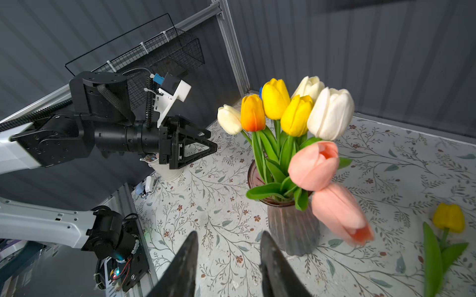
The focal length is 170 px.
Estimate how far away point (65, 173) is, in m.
0.599
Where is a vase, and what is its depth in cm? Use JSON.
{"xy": [293, 225], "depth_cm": 27.5}
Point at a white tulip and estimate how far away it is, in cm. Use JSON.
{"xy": [329, 120], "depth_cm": 15.1}
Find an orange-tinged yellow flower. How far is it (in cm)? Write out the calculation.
Location: (253, 121)
Opposite edges: (241, 114), (264, 111)
Span in the image = sqrt((264 - 241)^2 + (114 - 111)^2) = 23 px
True span ≈ 2.9 cm
Distance = focal length * true span / span in the image = 170 * 2.9 / 23 = 21.4 cm
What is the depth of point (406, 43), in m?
0.373
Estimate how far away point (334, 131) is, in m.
0.154
